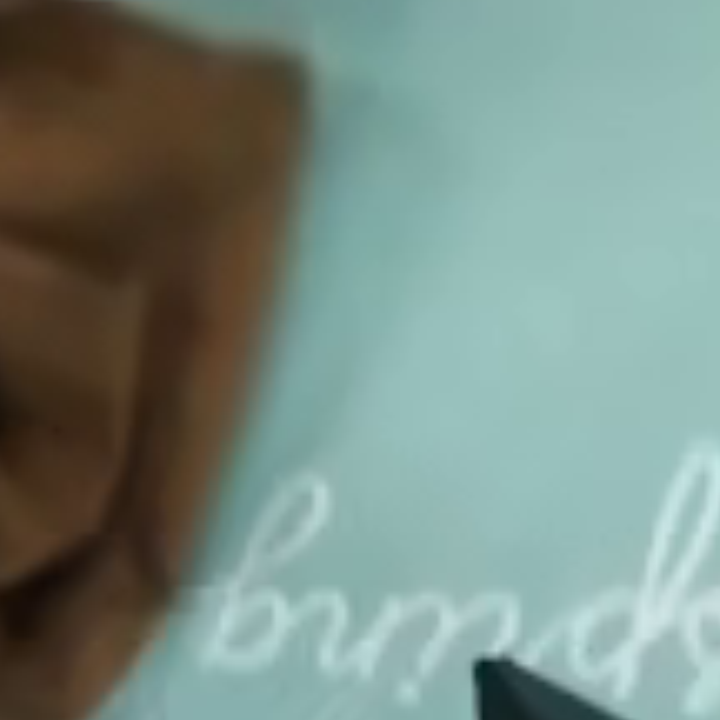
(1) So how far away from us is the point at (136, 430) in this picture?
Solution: Somewhere near 28.0 cm.
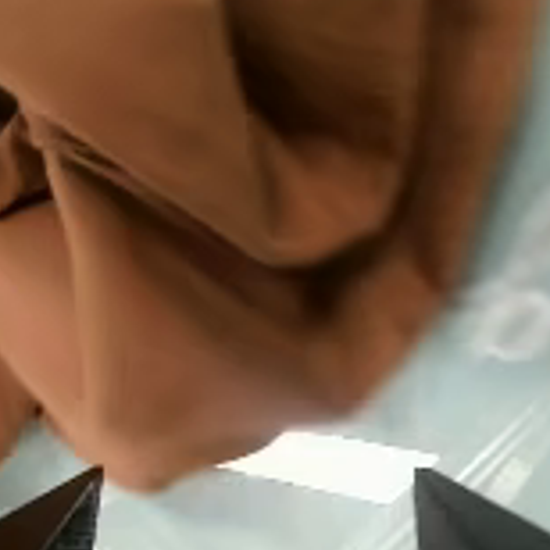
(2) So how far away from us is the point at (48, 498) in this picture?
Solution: Somewhere near 16.8 cm.
